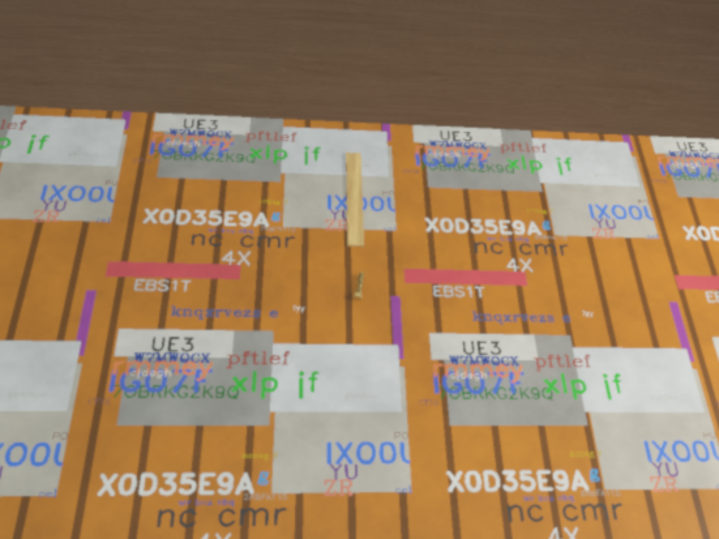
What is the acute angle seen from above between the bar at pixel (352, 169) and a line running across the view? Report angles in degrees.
89 deg
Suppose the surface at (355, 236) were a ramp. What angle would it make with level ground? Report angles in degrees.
1 deg
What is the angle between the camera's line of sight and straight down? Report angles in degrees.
37 deg
